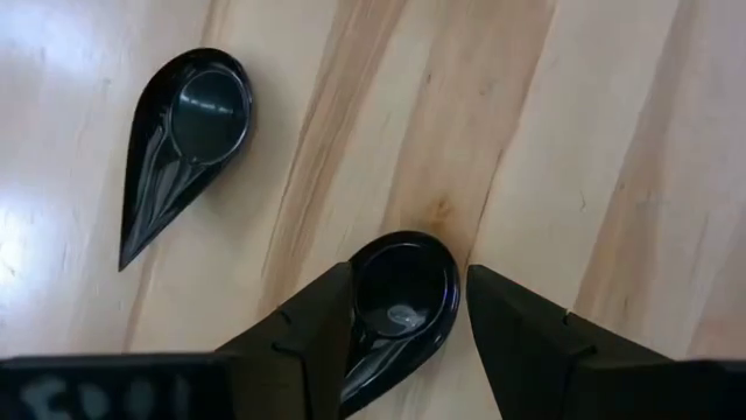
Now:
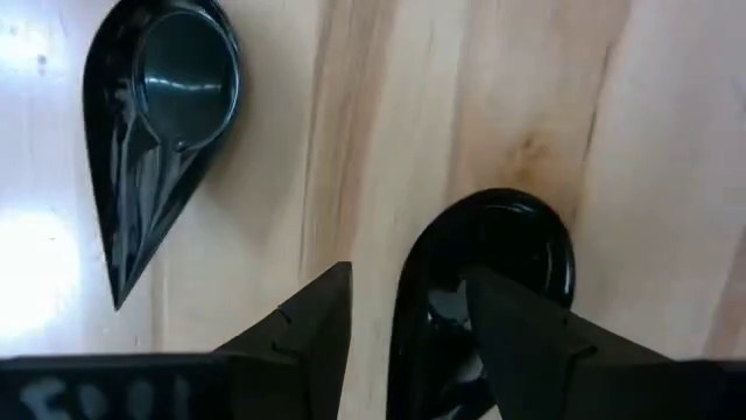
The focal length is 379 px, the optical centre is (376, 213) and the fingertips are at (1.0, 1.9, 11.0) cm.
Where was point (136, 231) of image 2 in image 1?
[149, 215]
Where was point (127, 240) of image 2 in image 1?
[140, 221]
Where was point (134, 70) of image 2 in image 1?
[173, 104]
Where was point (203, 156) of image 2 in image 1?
[210, 171]
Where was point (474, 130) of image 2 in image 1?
[407, 187]
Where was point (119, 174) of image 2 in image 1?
[148, 171]
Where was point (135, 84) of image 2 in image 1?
[172, 114]
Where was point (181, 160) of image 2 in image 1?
[192, 171]
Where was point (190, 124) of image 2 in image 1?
[205, 147]
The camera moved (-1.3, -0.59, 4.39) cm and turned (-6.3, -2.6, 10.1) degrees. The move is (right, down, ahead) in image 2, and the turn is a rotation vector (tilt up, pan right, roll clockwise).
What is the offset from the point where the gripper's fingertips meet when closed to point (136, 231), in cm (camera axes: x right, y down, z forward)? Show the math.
Same point in image 1: (149, 215)
Lens distortion: small
Without the rotation = (149, 215) rotated by (6.3, 2.6, -10.1) degrees = (172, 211)
Disparity in x = 172 - 136 = 36 px
Pixels from centre = 172 - 376 = -204 px
Depth = (focal length * move right - pixels from centre * move ahead) / disparity = (379 * (-1.3) - (-204) * 4.39) / 36 = (-492.7 - (-895.56)) / 36 = 402.86 / 36 = 11.2 cm
Right of the camera = (x - centre x) * depth / focal length = (136 - 376) * 11.2 / 379 = -7.1 cm
Down from the camera = (y - centre y) * depth / focal length = (231 - 213) * 11.2 / 379 = 0.5 cm
From the fingertips = (right, down, depth) - fingertips = (-7.1, 0.5, 11.2) - (1.0, 1.9, 11.0) = (-8.1, -1.4, 0.2) cm
Between the fingers? no
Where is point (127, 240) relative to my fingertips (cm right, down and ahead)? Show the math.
Same point in image 1: (140, 221)
Lens distortion: small
Without the rotation = (140, 221) rotated by (6.3, 2.6, -10.1) degrees = (165, 218)
Disparity in x = 165 - 127 = 38 px
Pixels from centre = 165 - 376 = -211 px
Depth = (focal length * move right - pixels from centre * move ahead) / disparity = (379 * (-1.3) - (-211) * 4.39) / 38 = (-492.7 - (-926.29)) / 38 = 433.59 / 38 = 11.4 cm
Right of the camera = (x - centre x) * depth / focal length = (127 - 376) * 11.4 / 379 = -7.5 cm
Down from the camera = (y - centre y) * depth / focal length = (240 - 213) * 11.4 / 379 = 0.8 cm
From the fingertips = (right, down, depth) - fingertips = (-7.5, 0.8, 11.4) - (1.0, 1.9, 11.0) = (-8.5, -1.1, 0.4) cm
Between the fingers? no
